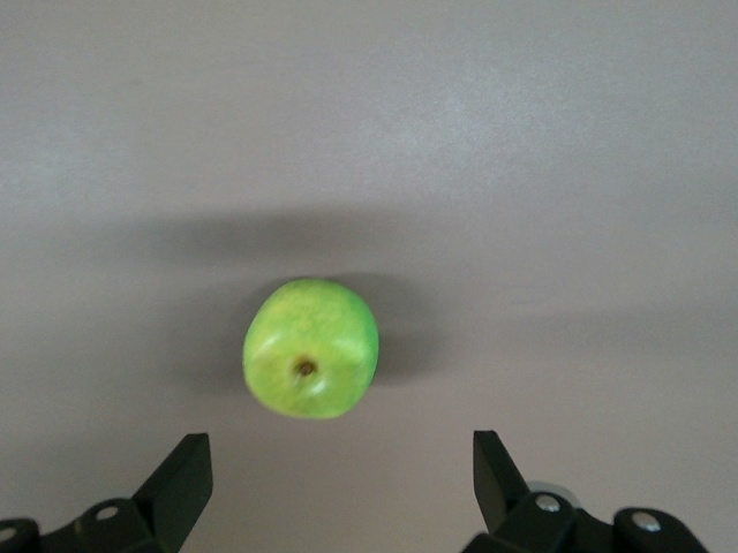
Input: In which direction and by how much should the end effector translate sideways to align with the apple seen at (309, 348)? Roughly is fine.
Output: 2 cm left
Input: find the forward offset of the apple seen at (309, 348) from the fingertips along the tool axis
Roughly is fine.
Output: 8 cm
